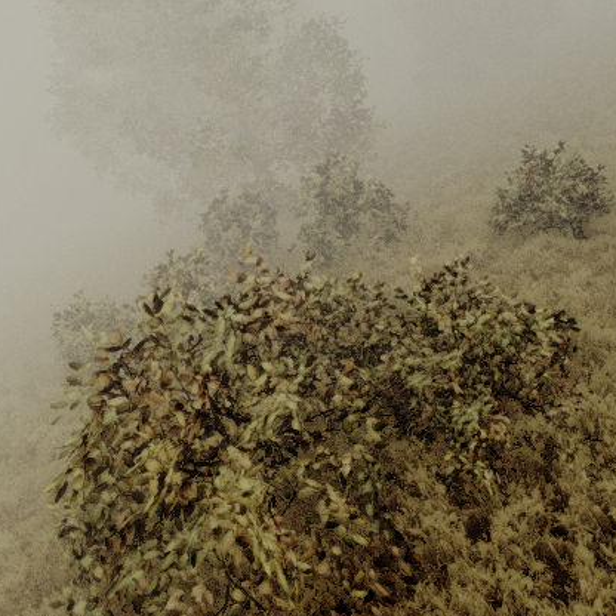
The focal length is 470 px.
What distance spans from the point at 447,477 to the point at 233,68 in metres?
15.7

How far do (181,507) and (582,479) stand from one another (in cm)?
401

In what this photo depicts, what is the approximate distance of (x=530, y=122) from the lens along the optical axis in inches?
808

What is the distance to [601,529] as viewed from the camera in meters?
5.23

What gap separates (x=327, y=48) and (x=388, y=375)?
18.0 metres

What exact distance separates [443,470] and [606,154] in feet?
39.1

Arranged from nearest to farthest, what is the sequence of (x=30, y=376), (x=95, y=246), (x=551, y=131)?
(x=30, y=376)
(x=551, y=131)
(x=95, y=246)

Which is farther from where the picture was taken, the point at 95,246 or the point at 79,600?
the point at 95,246

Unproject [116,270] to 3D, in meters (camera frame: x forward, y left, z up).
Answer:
(24.53, 10.28, 2.09)

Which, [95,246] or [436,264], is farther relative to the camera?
[95,246]

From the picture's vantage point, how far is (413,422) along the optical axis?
19.5 ft

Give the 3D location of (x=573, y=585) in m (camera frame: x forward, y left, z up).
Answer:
(4.61, -2.26, -2.34)

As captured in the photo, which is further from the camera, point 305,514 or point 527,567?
point 305,514

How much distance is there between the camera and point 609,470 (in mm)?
5481

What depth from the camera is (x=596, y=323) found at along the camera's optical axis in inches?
280

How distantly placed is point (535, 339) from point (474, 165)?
13.3m

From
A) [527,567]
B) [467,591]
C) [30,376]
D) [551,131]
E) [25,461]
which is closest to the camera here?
[467,591]

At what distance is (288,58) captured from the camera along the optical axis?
2117cm
